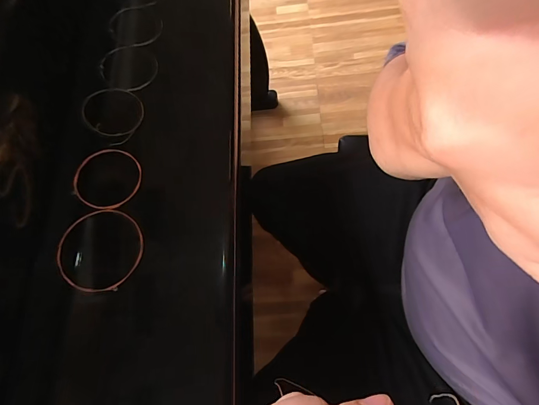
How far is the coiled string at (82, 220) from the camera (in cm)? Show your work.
Edges: (56, 251), (144, 251)
Actual span ≈ 8.6 cm
Span in the image = 144 - 56 = 88 px
Focal length ≈ 320 px
Depth = focal length * actual span / span in the image = 320 * 8.6 / 88 = 31.3 cm
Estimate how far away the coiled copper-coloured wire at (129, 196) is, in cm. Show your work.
Edges: (73, 179), (142, 178)
Actual span ≈ 7.4 cm
Span in the image = sqrt((142 - 73)^2 + (179 - 178)^2) = 69 px
Depth = focal length * actual span / span in the image = 320 * 7.4 / 69 = 34.3 cm
